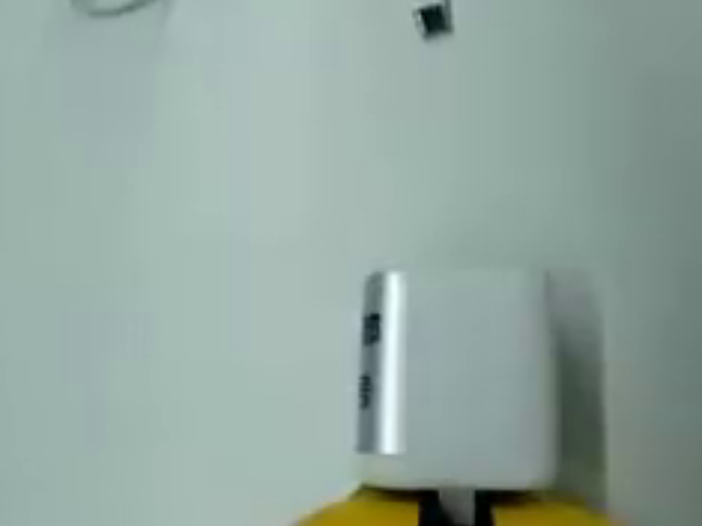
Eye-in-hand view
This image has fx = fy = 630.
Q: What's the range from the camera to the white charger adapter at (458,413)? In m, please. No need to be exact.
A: 0.11
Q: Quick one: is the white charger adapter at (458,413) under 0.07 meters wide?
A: Yes
